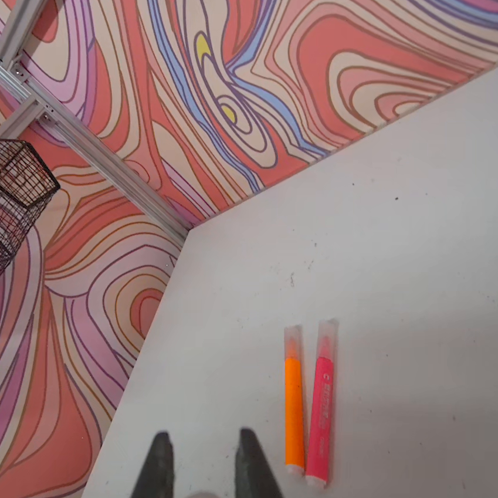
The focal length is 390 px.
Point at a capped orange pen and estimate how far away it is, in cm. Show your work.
Location: (294, 409)
Endpoints: (294, 326), (295, 467)
Size in the image = sqrt((295 - 294)^2 + (467 - 326)^2) = 141 px
Physical size ≈ 12.8 cm
Distance = focal length * physical size / size in the image = 390 * 12.8 / 141 = 35.4 cm
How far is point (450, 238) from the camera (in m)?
0.35
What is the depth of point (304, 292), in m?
0.45
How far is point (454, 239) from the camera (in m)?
0.35
